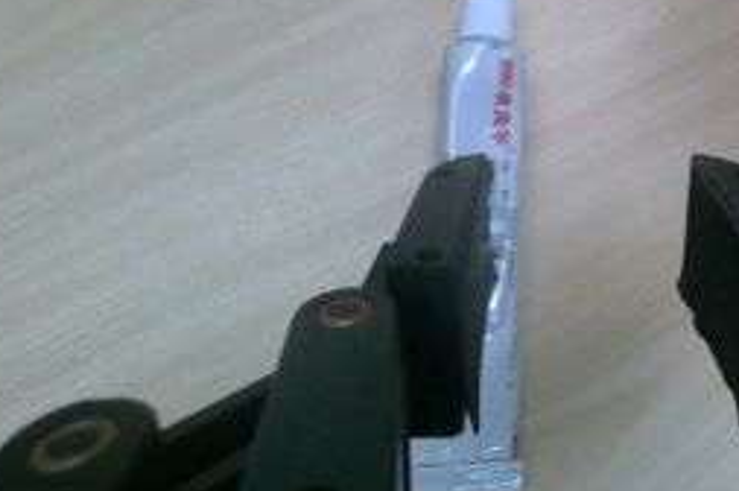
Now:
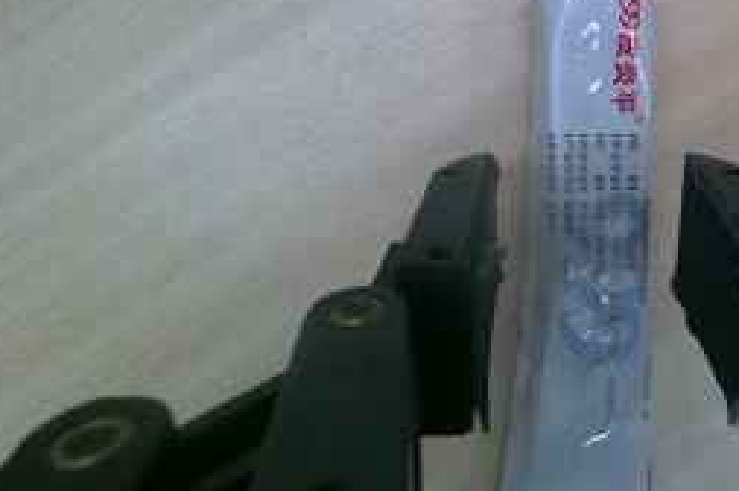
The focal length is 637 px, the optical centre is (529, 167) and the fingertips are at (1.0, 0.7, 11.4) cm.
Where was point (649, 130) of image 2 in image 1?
[519, 162]
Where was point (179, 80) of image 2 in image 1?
[174, 113]
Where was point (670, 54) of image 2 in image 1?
[538, 118]
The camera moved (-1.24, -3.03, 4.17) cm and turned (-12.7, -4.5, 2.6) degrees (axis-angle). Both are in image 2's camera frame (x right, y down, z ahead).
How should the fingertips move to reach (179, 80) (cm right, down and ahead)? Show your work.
Match in image 1: (174, 113)
Lens distortion: small
Without the rotation = (174, 113) rotated by (12.7, 4.5, -2.6) degrees = (219, -14)
Parallax in y = -14 - 80 = -94 px
Pixels from centre = -14 - 167 = -181 px
Depth = (focal length * move down - pixels from centre * move ahead) / parallax = (637 * (-3.03) - (-181) * 4.17) / (-94) = (-1930.11 - (-754.77)) / (-94) = -1175.34 / (-94) = 12.5 cm
Right of the camera = (x - centre x) * depth / focal length = (179 - 529) * 12.5 / 637 = -6.9 cm
Down from the camera = (y - centre y) * depth / focal length = (80 - 167) * 12.5 / 637 = -1.7 cm
From the fingertips = (right, down, depth) - fingertips = (-6.9, -1.7, 12.5) - (1.0, 0.7, 11.4) = (-7.9, -2.4, 1.1) cm
Is that point where the fingertips would close? no
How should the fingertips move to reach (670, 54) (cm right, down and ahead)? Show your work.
Match in image 1: (538, 118)
Lens distortion: small
Without the rotation = (538, 118) rotated by (12.7, 4.5, -2.6) degrees = (584, -31)
Parallax in x = 584 - 670 = -86 px
Pixels from centre = 584 - 529 = 55 px
Depth = (focal length * move right - pixels from centre * move ahead) / parallax = (637 * (-1.24) - 55 * 4.17) / (-86) = (-789.88 - 229.35) / (-86) = -1019.23 / (-86) = 11.9 cm
Right of the camera = (x - centre x) * depth / focal length = (670 - 529) * 11.9 / 637 = 2.6 cm
Down from the camera = (y - centre y) * depth / focal length = (54 - 167) * 11.9 / 637 = -2.1 cm
From the fingertips = (right, down, depth) - fingertips = (2.6, -2.1, 11.9) - (1.0, 0.7, 11.4) = (1.6, -2.8, 0.5) cm
Is that point where the fingertips would close? no
